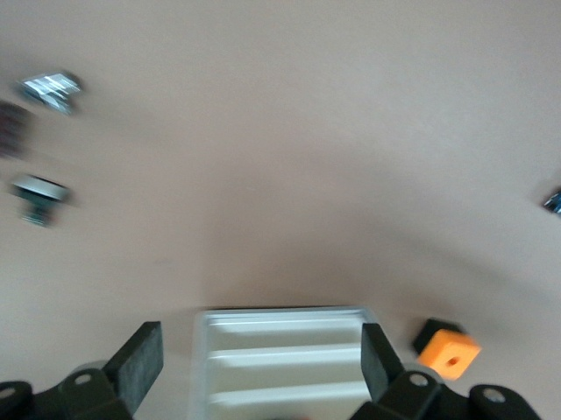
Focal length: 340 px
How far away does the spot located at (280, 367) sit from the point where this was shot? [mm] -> Around 499 mm.
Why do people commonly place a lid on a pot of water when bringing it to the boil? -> A lid traps heat and steam, so the water boils sooner.
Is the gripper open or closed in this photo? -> Open.
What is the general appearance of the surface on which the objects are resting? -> Plain, light beige-grey surface.
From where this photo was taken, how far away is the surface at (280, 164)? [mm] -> It's about 469 mm away.
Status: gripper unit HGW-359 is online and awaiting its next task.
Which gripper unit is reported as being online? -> HGW-359
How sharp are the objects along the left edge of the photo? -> They are blurred.
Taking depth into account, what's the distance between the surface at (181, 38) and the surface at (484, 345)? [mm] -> Somewhere around 771 mm.
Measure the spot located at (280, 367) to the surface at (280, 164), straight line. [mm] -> approx 296 mm
